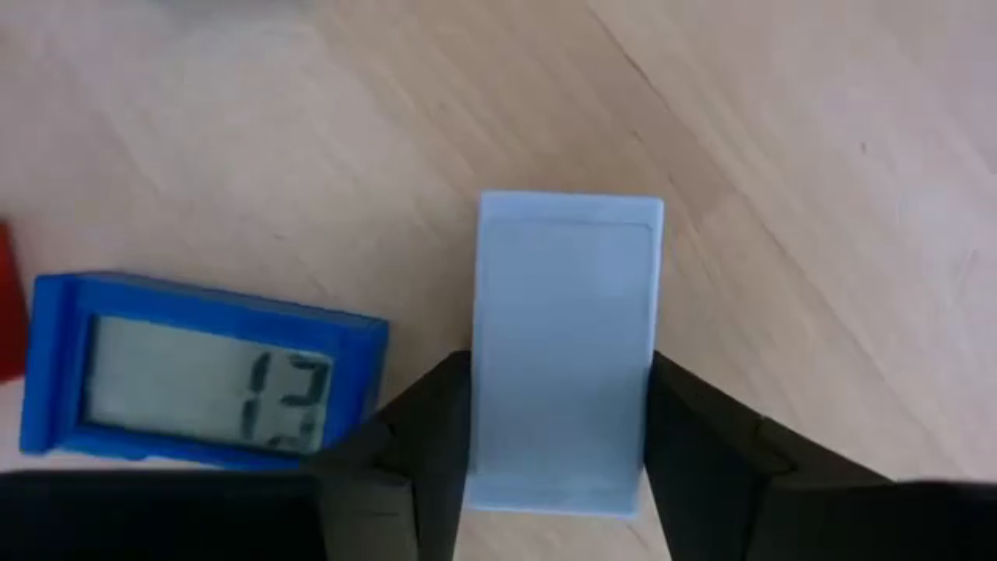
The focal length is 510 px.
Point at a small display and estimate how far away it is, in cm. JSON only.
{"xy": [181, 382], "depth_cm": 9.4}
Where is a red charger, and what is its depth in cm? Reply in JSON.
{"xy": [11, 296], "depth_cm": 10.0}
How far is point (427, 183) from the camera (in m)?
0.102
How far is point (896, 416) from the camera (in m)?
0.112
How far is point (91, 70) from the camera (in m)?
0.098
